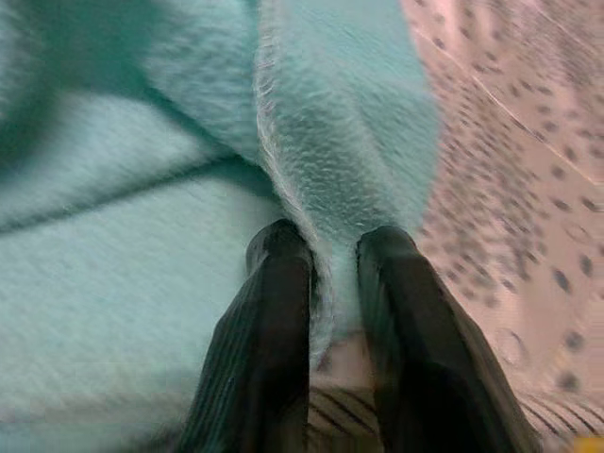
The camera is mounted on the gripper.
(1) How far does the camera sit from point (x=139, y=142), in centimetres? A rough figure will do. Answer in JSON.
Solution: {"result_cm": 9}
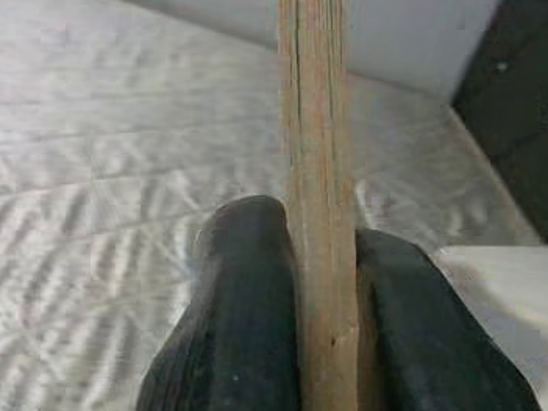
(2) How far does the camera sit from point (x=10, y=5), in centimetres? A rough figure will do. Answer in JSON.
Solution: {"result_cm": 114}
